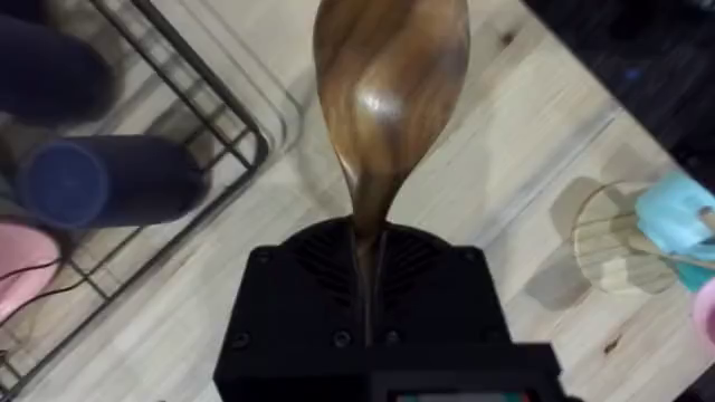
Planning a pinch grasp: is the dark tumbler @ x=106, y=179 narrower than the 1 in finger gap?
No

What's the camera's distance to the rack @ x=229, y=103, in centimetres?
25.6 cm

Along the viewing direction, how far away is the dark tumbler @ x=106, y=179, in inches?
9.1 in

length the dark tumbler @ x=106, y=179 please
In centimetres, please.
12.1 cm

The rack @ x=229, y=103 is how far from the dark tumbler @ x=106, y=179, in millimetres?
82 mm

